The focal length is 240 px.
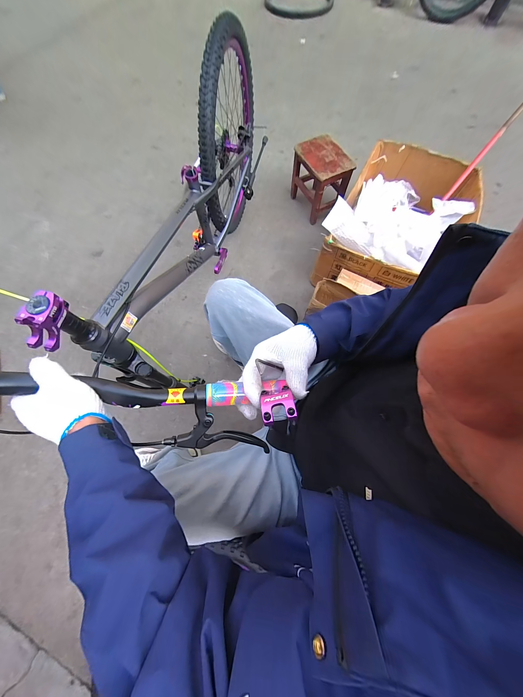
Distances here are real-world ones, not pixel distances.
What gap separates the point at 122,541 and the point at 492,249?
405 millimetres

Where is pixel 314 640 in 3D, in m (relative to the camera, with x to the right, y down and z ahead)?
(0.037, 0.205, 0.165)

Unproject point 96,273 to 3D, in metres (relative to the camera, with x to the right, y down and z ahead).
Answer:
(-0.816, -0.369, 1.164)

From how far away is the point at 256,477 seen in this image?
465 millimetres

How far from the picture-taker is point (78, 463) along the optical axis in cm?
25.5

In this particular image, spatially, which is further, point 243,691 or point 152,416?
point 152,416

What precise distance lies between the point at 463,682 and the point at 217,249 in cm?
107.4

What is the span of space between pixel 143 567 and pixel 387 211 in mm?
1247

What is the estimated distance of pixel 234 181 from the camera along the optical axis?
108.5 cm

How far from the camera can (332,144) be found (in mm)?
1006

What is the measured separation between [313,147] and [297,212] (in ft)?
0.912

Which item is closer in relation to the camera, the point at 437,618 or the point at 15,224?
the point at 437,618

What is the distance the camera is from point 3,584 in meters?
0.761

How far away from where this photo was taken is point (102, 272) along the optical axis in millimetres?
1172

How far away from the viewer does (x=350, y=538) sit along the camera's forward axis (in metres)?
0.181

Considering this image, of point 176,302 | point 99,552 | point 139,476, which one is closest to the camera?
point 99,552

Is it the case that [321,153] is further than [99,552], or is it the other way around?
[321,153]

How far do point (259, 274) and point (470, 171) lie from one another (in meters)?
0.914

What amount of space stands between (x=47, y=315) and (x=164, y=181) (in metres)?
1.380

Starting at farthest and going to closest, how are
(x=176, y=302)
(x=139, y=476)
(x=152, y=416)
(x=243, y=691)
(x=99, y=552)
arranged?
(x=176, y=302)
(x=152, y=416)
(x=139, y=476)
(x=99, y=552)
(x=243, y=691)

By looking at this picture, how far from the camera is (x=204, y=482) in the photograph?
1.446ft

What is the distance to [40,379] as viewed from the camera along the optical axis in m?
0.311

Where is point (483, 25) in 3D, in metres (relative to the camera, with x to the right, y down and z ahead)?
(1.437, -2.091, 1.523)
